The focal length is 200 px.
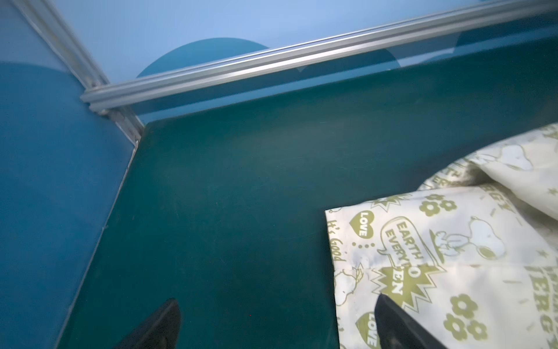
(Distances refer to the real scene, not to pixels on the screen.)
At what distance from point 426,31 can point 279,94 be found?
0.939 feet

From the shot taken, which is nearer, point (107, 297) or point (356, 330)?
point (356, 330)

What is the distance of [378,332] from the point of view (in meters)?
0.10

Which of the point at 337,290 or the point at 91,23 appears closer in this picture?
the point at 337,290

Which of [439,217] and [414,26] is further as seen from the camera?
[414,26]

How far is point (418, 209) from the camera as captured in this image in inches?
7.74

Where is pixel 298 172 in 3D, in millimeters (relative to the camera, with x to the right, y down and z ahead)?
(38, -28, 313)

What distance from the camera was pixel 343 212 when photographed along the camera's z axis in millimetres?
230

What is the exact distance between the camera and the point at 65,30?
0.32 m

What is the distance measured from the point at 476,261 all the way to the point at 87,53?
1.976 feet

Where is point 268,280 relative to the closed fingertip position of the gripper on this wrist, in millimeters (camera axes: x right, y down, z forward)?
(-6, 46, 136)

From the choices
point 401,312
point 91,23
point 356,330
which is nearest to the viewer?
point 401,312

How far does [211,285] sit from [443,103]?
18.74 inches

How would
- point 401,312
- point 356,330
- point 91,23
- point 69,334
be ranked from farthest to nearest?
point 91,23, point 69,334, point 356,330, point 401,312

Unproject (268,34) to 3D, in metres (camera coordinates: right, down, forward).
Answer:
(-0.012, -0.278, 0.370)

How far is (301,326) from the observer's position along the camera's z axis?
20.0cm

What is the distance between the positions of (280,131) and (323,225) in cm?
19.5

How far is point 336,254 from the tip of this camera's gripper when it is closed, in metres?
0.13

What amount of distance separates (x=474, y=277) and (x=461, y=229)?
0.119ft

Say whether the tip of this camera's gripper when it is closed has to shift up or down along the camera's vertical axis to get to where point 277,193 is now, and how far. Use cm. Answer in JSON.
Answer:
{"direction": "up", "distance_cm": 4.8}

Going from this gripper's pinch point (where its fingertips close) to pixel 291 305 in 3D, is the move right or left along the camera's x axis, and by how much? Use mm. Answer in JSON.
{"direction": "right", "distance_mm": 20}

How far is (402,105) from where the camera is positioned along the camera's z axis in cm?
36.6

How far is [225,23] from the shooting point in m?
0.35

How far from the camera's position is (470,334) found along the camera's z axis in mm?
139

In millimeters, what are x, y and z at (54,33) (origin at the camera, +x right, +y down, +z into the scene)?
(-350, -238, 314)

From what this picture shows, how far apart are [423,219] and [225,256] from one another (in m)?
0.22

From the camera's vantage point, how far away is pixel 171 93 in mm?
379
